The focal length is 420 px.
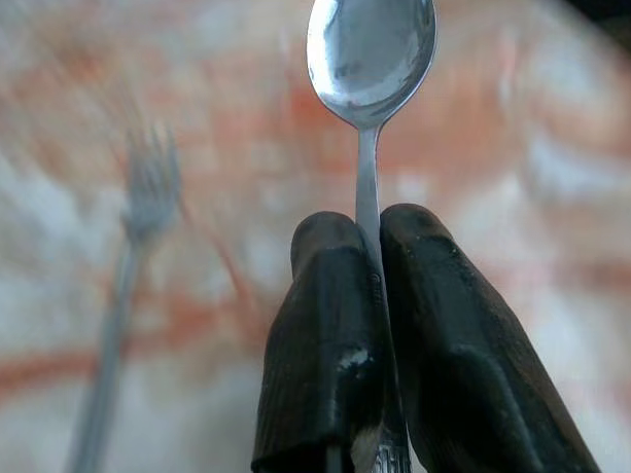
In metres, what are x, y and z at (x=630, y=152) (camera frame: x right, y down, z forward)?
(0.141, -0.038, 0.187)

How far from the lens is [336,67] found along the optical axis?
0.123 metres

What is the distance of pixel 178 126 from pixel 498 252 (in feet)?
0.590

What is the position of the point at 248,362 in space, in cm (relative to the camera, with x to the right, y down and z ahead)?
(-2.3, 4.3, 14.2)

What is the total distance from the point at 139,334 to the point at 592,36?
299mm

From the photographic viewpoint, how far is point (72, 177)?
0.218m

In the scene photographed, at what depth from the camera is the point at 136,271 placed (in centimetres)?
17.1

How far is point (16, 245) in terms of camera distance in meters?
0.190

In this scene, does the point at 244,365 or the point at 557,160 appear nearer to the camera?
the point at 244,365

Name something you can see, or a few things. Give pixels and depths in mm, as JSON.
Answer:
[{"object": "spoon", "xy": [371, 55], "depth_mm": 120}]

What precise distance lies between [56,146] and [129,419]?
0.576 ft

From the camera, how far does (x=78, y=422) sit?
0.133m

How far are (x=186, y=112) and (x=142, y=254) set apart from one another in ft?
0.346

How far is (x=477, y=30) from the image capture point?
27.4 centimetres

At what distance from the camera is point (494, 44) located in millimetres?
260

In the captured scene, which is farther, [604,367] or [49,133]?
[49,133]

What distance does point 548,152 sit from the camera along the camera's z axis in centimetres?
19.2

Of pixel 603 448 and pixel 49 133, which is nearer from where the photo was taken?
pixel 603 448
